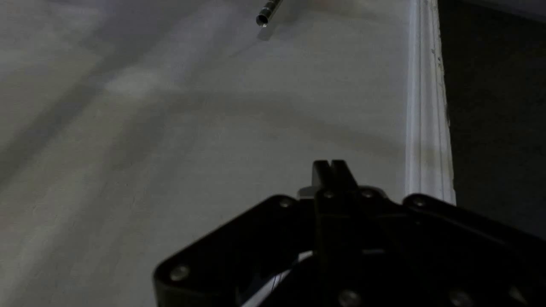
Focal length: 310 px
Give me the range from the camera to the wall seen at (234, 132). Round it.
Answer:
40 cm
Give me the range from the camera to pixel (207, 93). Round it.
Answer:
44 cm
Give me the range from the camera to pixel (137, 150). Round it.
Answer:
38 cm
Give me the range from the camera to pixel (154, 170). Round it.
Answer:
36 cm
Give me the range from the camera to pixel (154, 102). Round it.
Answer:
42 cm
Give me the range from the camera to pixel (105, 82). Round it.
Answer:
43 cm
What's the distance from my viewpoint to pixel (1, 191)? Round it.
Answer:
33 cm
